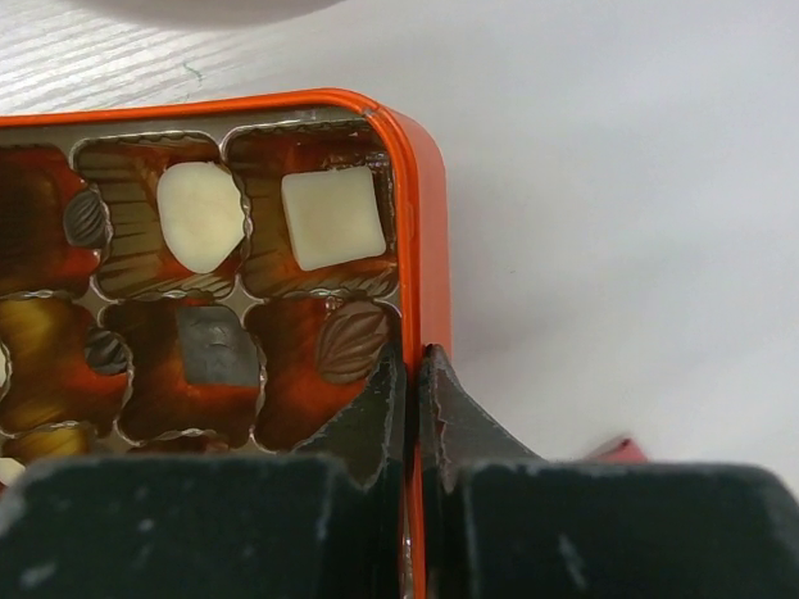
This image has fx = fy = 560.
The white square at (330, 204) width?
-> 25mm
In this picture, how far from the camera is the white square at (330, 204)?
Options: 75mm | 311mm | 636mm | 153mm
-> 153mm
